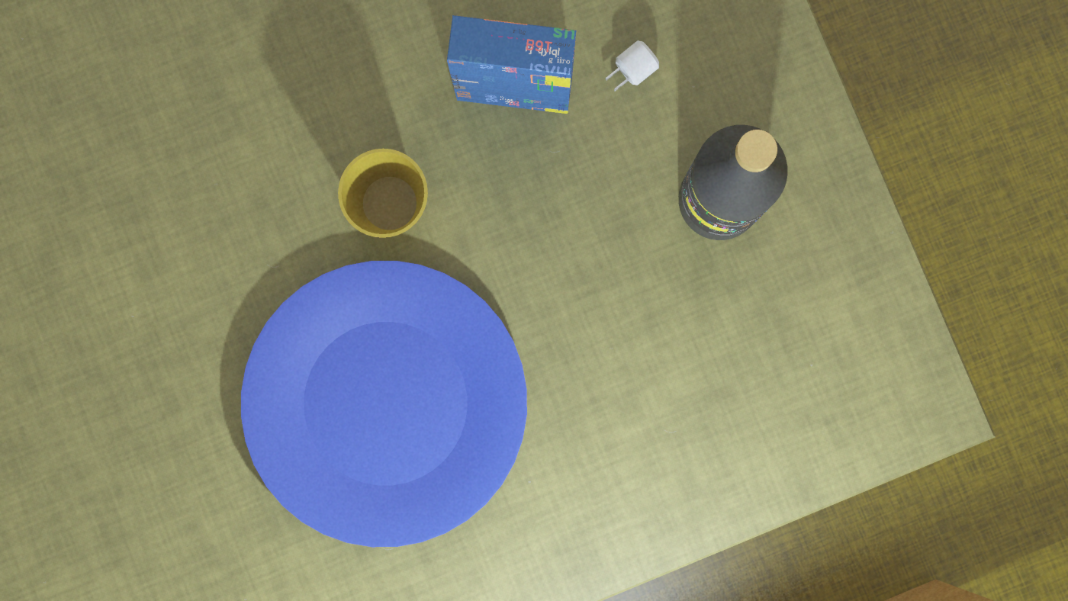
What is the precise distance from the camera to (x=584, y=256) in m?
1.718

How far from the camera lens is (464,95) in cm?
169.8

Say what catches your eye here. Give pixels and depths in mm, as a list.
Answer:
- bottle (732,181): 1491 mm
- charger (635,63): 1703 mm

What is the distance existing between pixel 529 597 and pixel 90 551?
15.71 inches

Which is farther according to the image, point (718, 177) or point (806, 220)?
point (806, 220)

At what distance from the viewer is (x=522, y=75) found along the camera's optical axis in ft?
5.140

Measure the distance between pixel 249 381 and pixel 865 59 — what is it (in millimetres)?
1071

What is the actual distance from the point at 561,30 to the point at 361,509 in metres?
0.471

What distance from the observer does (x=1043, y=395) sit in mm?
2390

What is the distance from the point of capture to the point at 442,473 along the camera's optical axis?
5.571ft

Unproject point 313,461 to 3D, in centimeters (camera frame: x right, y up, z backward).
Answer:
(-19.9, -14.6, -169.9)

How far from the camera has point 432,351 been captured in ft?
5.604

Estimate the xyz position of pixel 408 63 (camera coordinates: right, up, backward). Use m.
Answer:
(-0.116, 0.218, -1.731)

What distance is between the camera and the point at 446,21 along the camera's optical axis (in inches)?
68.27

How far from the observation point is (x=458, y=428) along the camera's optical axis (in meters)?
1.703

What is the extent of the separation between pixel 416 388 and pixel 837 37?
0.970 metres

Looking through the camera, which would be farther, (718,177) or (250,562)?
(250,562)

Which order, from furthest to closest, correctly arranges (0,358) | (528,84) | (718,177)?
(0,358), (528,84), (718,177)
